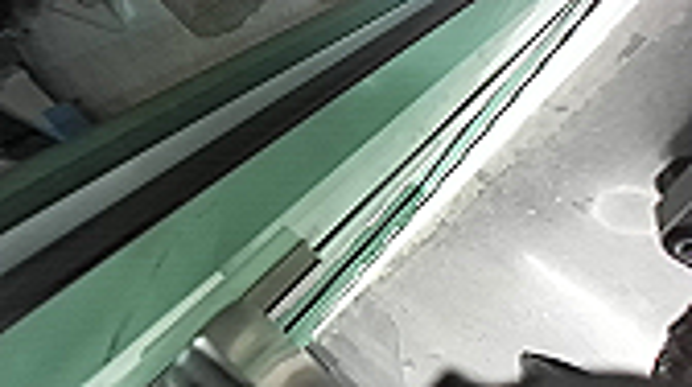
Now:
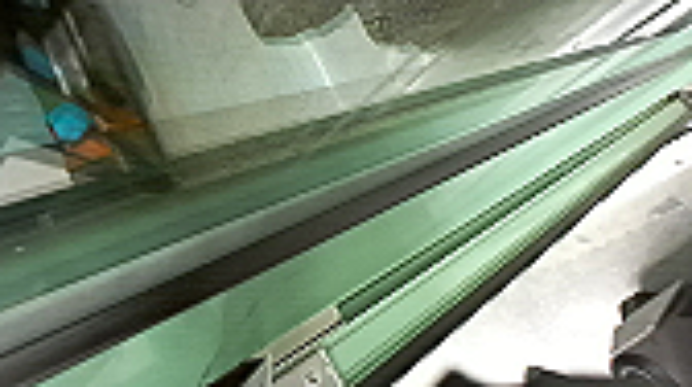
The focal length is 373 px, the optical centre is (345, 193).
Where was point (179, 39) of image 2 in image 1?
out of view
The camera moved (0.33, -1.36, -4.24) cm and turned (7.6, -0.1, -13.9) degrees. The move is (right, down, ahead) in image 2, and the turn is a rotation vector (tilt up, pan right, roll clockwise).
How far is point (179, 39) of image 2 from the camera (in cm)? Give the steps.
Match in image 1: out of view, so can't triangulate
Depth by eye ~ 21.6 cm
